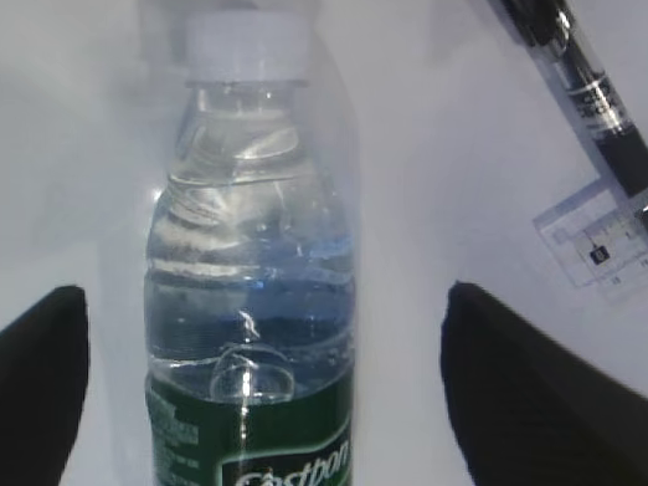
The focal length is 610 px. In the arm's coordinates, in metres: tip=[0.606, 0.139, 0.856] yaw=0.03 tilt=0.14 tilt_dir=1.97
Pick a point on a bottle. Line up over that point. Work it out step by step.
Bottle: pixel (251, 286)
Going straight down, the gripper lands at: (269, 264)
Error right in the picture ~ -0.005 m
Error up in the picture ~ -0.006 m
Picture right, in the arm's axes = (cos(yaw), sin(yaw)) = (cos(0.03), sin(0.03)) = (1.000, 0.030)
Picture up, in the arm's axes = (-sin(yaw), cos(yaw)) = (-0.030, 1.000)
Move = error right * picture right + error up * picture up = -0.005 * (1.000, 0.030) + (-0.006) * (-0.030, 1.000) = (-0.005, -0.006) m
Goal = tip + move = (0.606, 0.139) + (-0.005, -0.006) = (0.601, 0.133) m
Distance to move = sqrt((-0.005)**2 + (-0.006)**2) = 0.008 m
Already lined up (within 0.02 m)? 0.008 < 0.02, so yes
